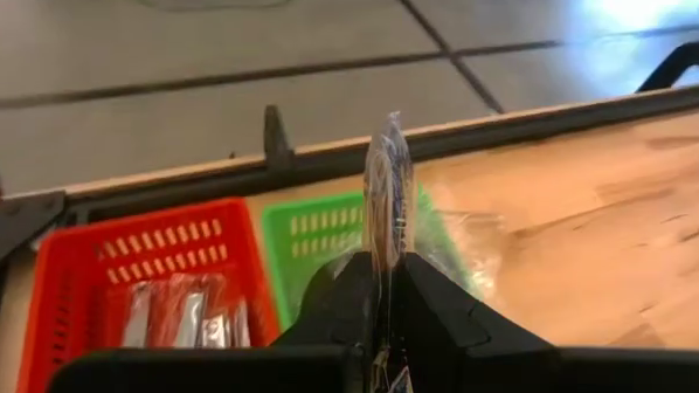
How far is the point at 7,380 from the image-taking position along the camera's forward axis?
21.5 centimetres

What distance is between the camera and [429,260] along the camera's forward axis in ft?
0.783

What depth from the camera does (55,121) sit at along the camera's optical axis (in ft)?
5.150

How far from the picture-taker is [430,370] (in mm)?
70

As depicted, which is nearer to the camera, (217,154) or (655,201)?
(655,201)

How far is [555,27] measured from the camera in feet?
8.468

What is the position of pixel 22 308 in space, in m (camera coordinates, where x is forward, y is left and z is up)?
(0.241, 0.208, -0.071)

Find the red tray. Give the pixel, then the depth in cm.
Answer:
(154, 282), 25.6 cm

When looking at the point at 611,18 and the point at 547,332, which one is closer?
the point at 547,332

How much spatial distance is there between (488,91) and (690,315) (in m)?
1.896

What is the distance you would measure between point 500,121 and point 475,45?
2.191 meters

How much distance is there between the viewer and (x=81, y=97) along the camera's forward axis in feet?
5.490

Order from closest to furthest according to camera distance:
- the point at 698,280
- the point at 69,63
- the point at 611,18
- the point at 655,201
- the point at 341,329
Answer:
the point at 341,329
the point at 698,280
the point at 655,201
the point at 69,63
the point at 611,18

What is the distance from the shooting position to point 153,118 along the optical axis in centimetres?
163.2

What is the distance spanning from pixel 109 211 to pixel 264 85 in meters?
1.682

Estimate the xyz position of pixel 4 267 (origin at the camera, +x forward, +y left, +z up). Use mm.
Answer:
(252, 229, -47)

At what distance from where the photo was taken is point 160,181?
0.299m

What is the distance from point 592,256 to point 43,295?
384 millimetres
